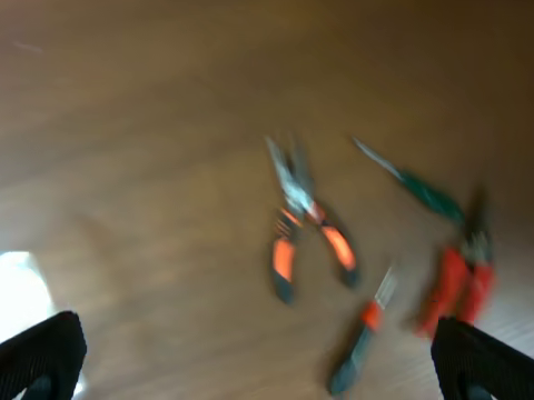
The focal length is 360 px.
Q1. Does reaching the black-and-orange handle seen at [288, 226] mean moving the hand left or right?
A1. Should be right.

Q2. Let me know the depth of the black-and-orange handle seen at [288, 226]. Use m.
A2. Roughly 0.370 metres.

